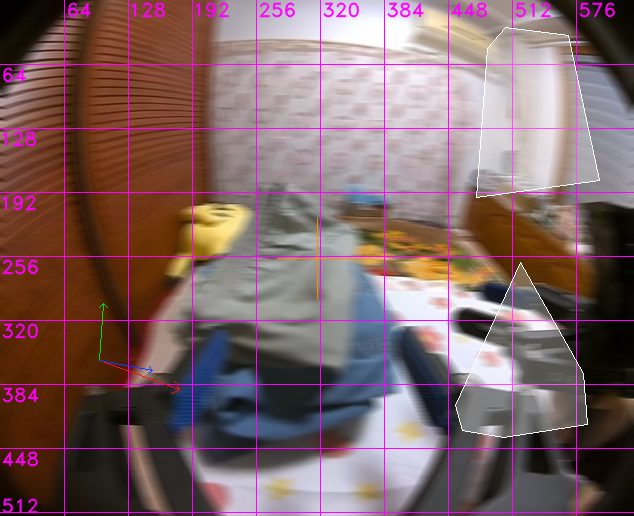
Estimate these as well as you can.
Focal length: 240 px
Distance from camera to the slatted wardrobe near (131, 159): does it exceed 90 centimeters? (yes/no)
No

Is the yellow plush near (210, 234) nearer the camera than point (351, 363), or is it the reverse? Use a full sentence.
In the comparison between the yellow plush near (210, 234) and point (351, 363), the closer to the camera is point (351, 363).

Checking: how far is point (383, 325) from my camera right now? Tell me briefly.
Point (383, 325) sits 20.3 centimeters from the camera.

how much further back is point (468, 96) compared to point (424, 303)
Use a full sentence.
How much farther point (468, 96) is than point (424, 303) from the camera: 101.5 centimeters.

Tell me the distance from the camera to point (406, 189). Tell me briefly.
Point (406, 189) has a depth from the camera of 190.1 centimeters.

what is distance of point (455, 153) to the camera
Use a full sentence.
From the viewpoint of this photo, point (455, 153) is 166.8 centimeters away.

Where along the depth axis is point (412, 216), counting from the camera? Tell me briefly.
Along the camera's viewing axis, point (412, 216) is 200.1 centimeters out.

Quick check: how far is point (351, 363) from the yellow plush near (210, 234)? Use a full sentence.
Measured point to point, point (351, 363) and the yellow plush near (210, 234) are 77.0 centimeters apart.

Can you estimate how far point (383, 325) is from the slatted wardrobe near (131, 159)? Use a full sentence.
As the crow flies, the slatted wardrobe near (131, 159) to point (383, 325) is 73.4 centimeters.

